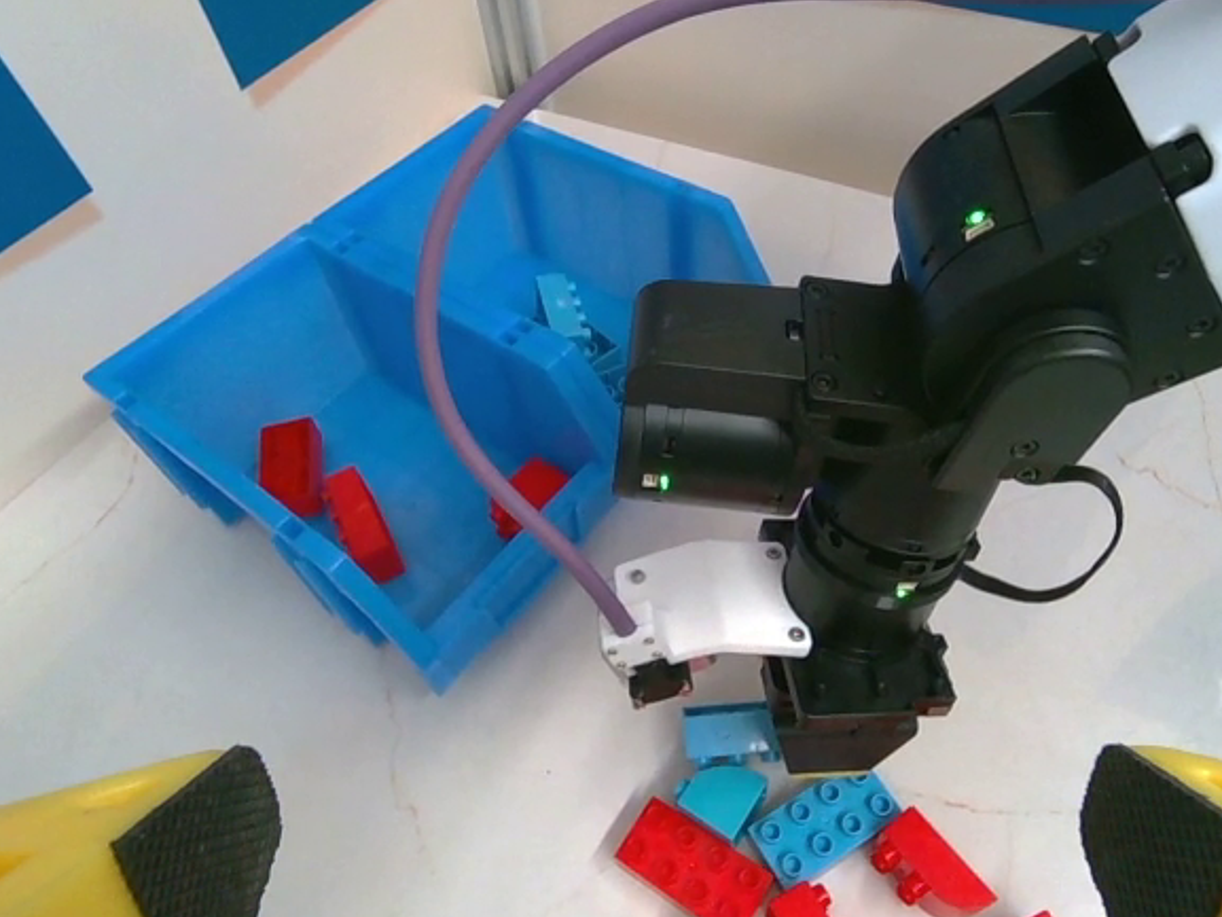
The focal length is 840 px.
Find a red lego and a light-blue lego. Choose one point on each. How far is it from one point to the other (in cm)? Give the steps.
Red lego: at (687, 862), depth ≈ 36.3 cm
Light-blue lego: at (803, 837), depth ≈ 36.5 cm
Difference in the image plane ≈ 5.2 cm
Depth difference = 36.5 − 36.3 = 0.2 cm
Straight-line distance = √(difference in the image plane² + depth difference²) = √(5.2² + 0.2²) = 5.2 cm
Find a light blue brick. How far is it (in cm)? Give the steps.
Position in the image: (719, 731)
Edges: (730, 706), (733, 763)
Size in pixels = √((733 − 730)² + (763 − 706)²) = 57 px
Real size ≈ 2.5 cm
Depth = focal length × real size ÷ size in pixels = 840 × 2.5 ÷ 57 = 36.8 cm
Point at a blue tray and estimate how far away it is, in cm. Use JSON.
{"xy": [306, 335], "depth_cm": 51.8}
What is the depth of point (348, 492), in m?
0.472
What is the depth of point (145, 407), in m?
0.419
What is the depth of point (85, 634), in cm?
46.7
